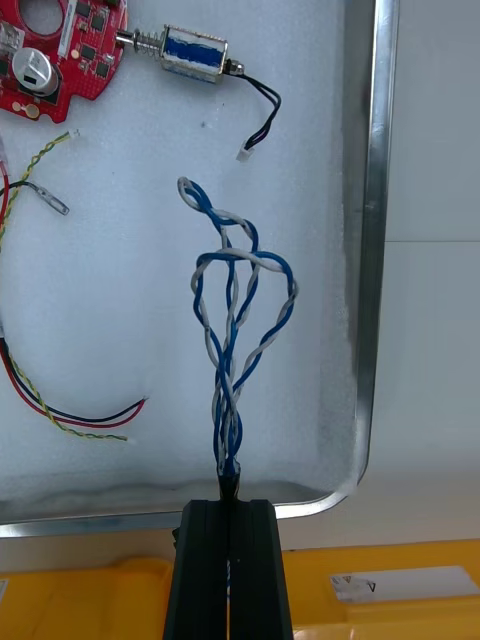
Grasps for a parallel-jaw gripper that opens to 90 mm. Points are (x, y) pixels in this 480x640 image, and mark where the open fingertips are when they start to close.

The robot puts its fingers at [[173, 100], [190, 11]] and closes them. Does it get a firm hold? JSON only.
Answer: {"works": true}

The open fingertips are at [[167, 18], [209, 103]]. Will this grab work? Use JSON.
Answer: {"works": true}

